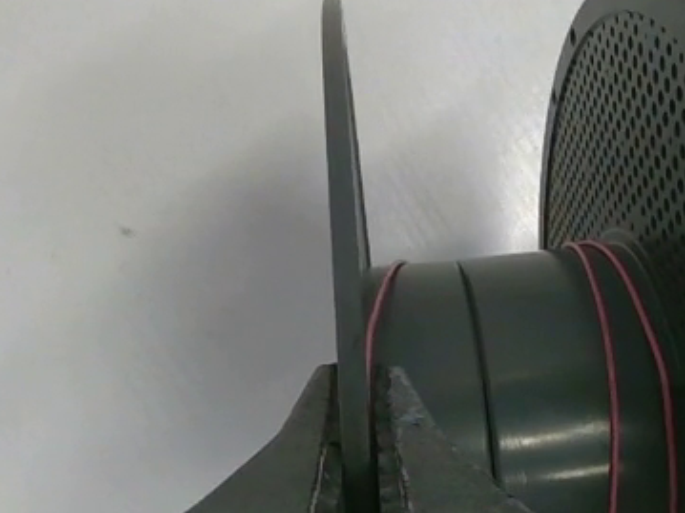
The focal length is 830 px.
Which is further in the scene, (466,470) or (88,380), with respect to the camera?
(88,380)

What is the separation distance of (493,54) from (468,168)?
1.79 inches

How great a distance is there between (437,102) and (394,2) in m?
0.042

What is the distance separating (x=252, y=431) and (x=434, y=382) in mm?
187

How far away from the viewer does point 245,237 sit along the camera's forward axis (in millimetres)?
331

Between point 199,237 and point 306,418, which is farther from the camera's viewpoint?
point 199,237

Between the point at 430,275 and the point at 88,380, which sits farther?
the point at 88,380

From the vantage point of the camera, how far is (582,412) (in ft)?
0.516

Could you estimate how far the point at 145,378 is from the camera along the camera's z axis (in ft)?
1.100

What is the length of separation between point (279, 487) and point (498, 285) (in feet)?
0.306

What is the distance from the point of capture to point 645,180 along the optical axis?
0.174m

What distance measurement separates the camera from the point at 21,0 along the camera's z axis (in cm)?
33.4

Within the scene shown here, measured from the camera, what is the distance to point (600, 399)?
15.8 cm

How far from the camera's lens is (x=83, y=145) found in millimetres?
334

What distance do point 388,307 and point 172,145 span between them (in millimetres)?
188

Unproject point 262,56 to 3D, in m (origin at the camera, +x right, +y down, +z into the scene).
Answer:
(-0.031, -0.078, 0.329)

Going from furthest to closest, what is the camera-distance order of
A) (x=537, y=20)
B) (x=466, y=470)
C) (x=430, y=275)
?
(x=537, y=20) → (x=430, y=275) → (x=466, y=470)

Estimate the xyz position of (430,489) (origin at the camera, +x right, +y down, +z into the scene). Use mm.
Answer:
(10, 25, 88)

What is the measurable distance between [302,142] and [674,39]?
18.9cm

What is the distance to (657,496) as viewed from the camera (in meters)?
0.153

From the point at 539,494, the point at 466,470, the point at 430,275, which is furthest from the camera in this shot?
the point at 430,275

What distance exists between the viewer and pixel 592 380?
16.0 centimetres

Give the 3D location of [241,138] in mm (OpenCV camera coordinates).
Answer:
(-39, -46, 330)
